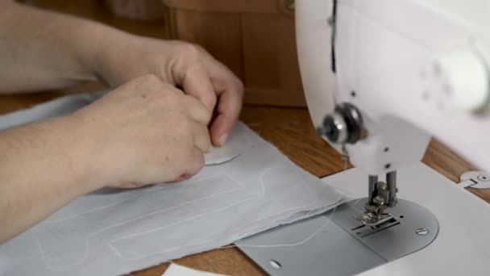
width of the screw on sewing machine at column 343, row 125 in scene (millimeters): 27
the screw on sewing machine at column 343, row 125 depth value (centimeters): 74
